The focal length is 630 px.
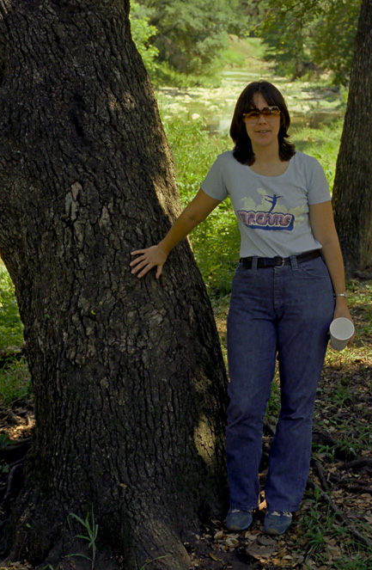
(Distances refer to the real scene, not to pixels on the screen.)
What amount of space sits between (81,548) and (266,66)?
62.5 m

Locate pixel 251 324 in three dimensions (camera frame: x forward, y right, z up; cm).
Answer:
(295, 30, -18)

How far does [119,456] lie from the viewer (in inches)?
115

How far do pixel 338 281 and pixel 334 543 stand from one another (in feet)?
3.97

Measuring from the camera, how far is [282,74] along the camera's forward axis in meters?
43.0

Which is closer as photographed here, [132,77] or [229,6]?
[132,77]

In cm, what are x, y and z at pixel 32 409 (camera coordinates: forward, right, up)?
(446, -109, -88)

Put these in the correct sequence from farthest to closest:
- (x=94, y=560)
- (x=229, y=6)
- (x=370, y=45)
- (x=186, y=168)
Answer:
(x=229, y=6)
(x=186, y=168)
(x=370, y=45)
(x=94, y=560)

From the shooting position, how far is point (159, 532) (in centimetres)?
283

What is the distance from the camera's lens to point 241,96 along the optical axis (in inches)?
116

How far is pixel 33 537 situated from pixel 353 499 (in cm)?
159

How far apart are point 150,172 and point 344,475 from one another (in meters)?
1.92

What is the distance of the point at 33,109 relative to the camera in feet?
9.88

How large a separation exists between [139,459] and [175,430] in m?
0.22

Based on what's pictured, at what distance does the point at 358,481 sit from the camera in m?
3.35

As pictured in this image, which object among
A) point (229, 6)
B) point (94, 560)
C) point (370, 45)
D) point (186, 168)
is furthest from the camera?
point (229, 6)

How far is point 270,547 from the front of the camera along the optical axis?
9.71 feet

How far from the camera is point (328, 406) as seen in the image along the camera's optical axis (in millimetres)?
4175

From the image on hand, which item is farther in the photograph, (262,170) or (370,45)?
(370,45)

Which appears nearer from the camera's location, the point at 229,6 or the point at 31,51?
the point at 31,51

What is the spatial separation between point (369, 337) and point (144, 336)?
302cm

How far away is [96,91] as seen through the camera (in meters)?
3.08

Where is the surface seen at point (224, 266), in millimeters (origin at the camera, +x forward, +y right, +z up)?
(7342, 449, 209)
